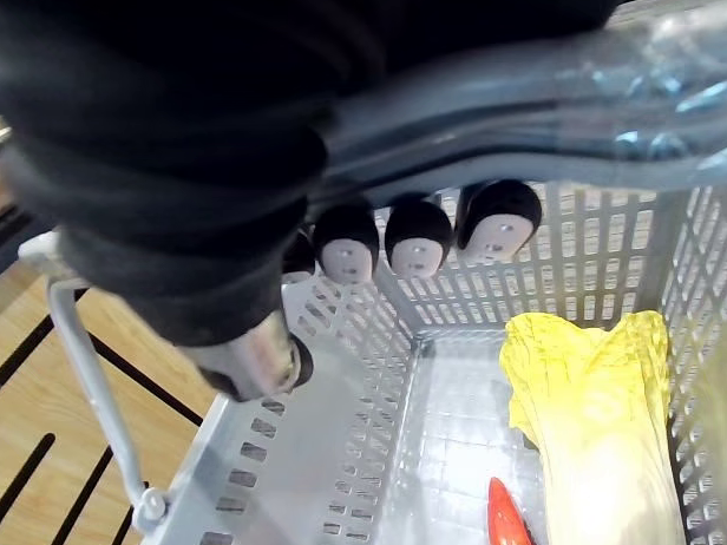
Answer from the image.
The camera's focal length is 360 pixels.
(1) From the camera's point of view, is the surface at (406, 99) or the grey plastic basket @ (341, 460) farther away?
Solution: grey plastic basket @ (341, 460)
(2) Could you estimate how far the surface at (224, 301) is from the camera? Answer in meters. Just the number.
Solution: 0.061
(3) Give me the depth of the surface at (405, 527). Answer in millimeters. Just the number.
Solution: 282
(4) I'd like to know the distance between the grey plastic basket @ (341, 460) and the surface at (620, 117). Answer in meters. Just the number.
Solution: 0.260
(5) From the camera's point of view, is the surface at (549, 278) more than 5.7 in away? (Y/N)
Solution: Y
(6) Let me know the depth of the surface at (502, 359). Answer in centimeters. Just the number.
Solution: 31.0
